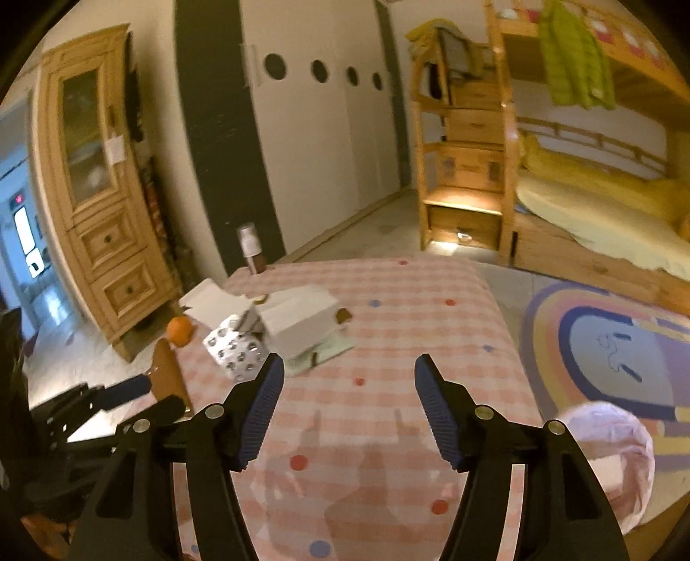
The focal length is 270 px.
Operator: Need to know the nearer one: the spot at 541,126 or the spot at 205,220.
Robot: spot at 205,220
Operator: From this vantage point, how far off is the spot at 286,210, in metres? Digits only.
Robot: 1.36
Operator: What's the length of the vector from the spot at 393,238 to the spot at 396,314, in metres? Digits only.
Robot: 1.35
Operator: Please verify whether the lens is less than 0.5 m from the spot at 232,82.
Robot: No.
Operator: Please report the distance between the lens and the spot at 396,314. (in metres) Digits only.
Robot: 0.33
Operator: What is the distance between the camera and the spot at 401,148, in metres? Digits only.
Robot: 2.27
